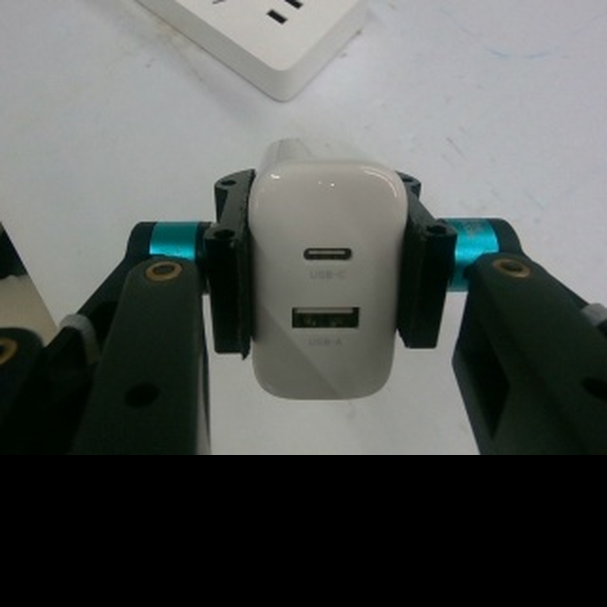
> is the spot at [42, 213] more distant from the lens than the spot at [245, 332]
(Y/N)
Y
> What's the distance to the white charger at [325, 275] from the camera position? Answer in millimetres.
95 millimetres
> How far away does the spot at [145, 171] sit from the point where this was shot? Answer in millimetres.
234 millimetres
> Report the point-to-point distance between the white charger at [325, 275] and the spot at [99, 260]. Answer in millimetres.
169 millimetres
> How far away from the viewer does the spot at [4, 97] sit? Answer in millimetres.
247 millimetres
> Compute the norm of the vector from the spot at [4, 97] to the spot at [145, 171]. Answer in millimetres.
108 millimetres
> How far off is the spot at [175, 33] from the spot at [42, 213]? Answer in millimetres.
141 millimetres
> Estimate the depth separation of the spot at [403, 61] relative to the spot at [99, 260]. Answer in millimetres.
44 millimetres
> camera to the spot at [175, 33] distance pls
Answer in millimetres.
264 millimetres
